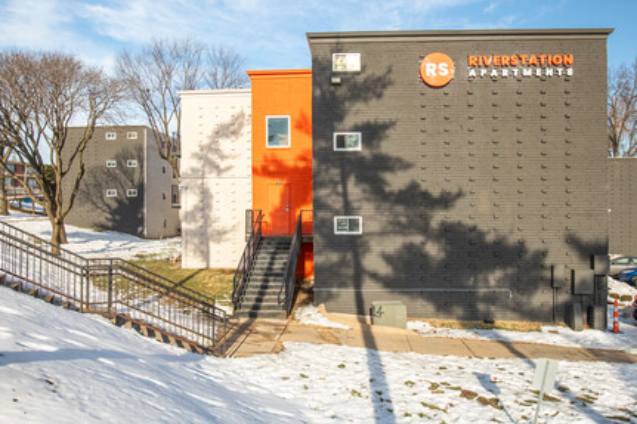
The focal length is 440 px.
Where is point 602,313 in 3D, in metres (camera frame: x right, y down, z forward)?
(9.05, 3.24, 13.96)

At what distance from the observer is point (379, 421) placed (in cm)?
693

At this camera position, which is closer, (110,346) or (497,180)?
(110,346)

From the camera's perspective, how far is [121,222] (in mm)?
36447

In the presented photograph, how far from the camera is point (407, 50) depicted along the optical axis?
47.9 ft

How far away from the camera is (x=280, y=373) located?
8973 mm

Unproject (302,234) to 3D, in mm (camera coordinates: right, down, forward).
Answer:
(-644, 874, 17635)

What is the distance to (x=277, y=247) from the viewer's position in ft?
54.9

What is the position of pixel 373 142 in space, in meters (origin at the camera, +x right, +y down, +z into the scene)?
(1.83, -2.33, 14.72)

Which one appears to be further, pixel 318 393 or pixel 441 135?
pixel 441 135

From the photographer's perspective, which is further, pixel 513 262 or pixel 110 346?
pixel 513 262

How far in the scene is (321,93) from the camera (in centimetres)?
1483

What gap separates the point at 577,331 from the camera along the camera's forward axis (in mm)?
13687

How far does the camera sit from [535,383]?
6.44 m

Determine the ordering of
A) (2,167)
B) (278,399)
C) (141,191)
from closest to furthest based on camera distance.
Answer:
(278,399), (2,167), (141,191)

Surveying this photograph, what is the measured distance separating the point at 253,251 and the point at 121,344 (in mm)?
8275

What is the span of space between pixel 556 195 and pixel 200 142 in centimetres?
1541

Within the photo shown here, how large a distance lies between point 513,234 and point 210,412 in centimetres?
1160

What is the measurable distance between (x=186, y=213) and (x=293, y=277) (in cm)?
851

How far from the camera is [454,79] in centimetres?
1455

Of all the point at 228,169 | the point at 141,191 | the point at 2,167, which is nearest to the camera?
the point at 228,169

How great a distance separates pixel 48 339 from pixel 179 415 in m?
2.79

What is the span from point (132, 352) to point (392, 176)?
9636 mm
